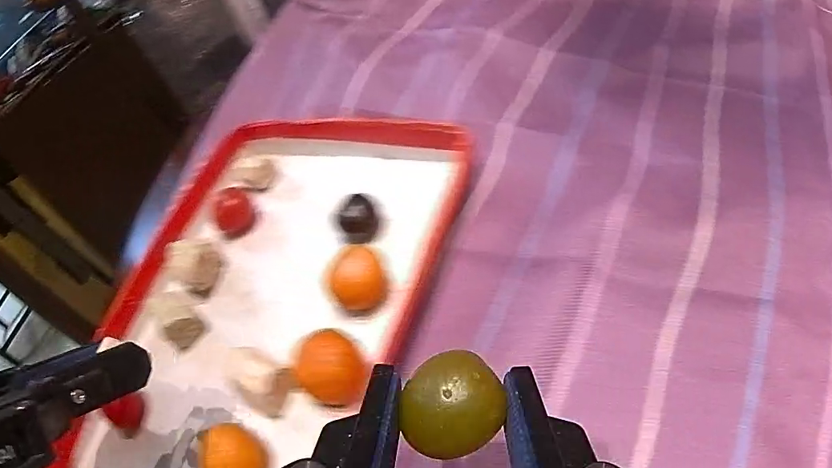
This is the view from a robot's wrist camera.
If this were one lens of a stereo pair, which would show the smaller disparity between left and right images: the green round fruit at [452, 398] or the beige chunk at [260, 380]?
the beige chunk

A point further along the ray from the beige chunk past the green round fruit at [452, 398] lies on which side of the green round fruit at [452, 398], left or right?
right

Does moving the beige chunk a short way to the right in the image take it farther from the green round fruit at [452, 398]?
no

